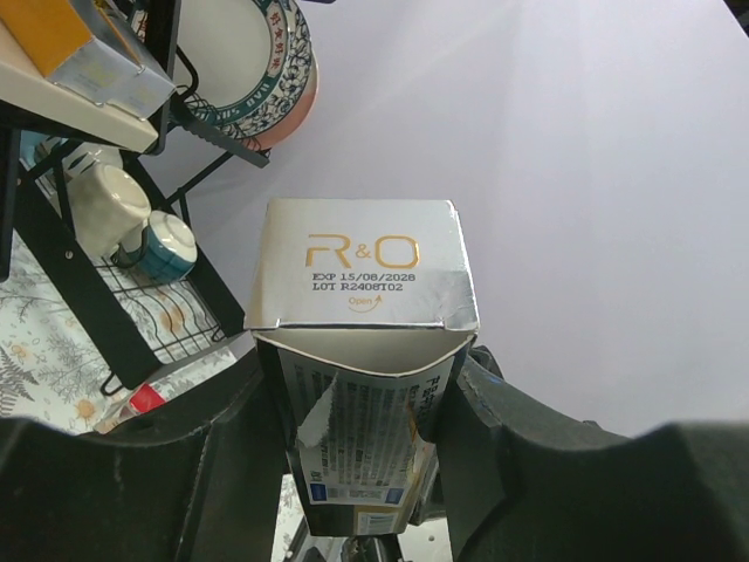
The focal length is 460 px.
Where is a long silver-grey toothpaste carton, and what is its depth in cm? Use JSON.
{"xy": [363, 321], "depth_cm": 9.1}
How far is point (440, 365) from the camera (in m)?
0.094
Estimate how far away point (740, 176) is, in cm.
68.5
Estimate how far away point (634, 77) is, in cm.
70.2
